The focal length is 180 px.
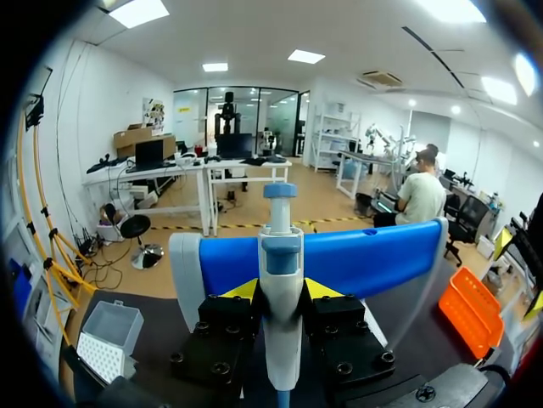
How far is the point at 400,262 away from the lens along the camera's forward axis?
0.15 meters

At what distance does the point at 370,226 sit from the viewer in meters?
2.20

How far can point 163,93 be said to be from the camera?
10.575 ft

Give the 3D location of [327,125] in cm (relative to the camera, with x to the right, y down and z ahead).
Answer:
(120.9, -222.5, 411.2)

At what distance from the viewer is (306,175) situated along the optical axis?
13.081 ft

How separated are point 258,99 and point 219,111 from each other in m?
1.26

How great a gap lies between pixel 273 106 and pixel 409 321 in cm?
601.6

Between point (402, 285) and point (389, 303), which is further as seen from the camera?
point (402, 285)

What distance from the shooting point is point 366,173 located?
4.73 m

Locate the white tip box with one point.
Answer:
[107,338]

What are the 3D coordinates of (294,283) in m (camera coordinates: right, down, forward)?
(0.008, 0.038, 0.092)

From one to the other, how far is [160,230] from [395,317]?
2.20 meters

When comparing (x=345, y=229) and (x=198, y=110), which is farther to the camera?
(x=198, y=110)

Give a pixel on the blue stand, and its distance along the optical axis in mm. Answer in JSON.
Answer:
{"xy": [372, 255], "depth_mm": 139}

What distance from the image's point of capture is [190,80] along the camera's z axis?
3811 millimetres

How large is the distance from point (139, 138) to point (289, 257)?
3393 millimetres

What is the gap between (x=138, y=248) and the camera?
140.6cm

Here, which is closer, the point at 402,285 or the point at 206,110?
the point at 402,285

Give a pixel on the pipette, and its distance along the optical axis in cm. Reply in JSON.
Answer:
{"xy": [280, 250], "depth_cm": 8.6}

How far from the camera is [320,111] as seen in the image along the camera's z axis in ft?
13.24
